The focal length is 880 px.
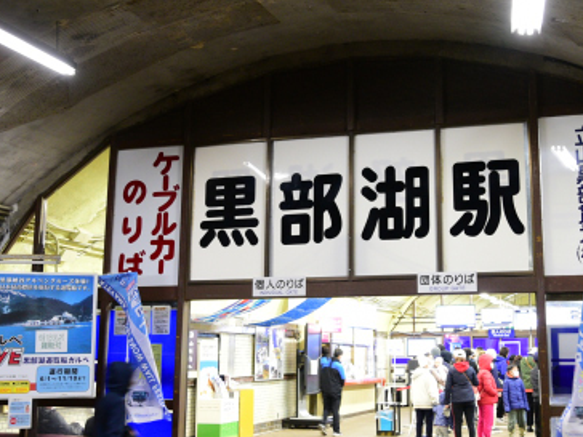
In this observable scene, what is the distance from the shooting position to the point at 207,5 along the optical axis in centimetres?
814

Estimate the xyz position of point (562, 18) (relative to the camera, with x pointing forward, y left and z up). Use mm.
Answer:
(7311, -2323, 1713)

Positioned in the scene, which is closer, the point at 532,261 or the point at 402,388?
the point at 532,261

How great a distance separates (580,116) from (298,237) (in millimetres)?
3136

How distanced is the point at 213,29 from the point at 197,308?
7381mm

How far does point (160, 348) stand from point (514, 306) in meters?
14.7

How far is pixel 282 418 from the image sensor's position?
18.5 metres

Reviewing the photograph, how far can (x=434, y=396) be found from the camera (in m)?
14.6

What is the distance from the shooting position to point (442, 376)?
14.5 meters

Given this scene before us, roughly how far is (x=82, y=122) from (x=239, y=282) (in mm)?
2455

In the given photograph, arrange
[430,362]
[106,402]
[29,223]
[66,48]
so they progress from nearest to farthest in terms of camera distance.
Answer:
1. [106,402]
2. [66,48]
3. [29,223]
4. [430,362]

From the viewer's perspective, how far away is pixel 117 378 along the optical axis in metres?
7.18

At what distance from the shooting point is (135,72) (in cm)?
921

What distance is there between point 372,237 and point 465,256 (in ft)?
3.22

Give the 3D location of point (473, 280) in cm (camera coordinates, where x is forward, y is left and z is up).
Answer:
(855, -178, -61)

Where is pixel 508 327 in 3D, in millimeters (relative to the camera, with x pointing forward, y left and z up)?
(20536, -5109, -2561)

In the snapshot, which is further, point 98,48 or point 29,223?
point 29,223

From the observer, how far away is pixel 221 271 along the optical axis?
9.50 metres

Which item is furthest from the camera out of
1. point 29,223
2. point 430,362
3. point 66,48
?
point 430,362

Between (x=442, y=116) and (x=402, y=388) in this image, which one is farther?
(x=402, y=388)

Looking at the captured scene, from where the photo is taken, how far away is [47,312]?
28.9 ft

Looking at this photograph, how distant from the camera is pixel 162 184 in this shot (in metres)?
9.87

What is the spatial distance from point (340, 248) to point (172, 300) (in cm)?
190
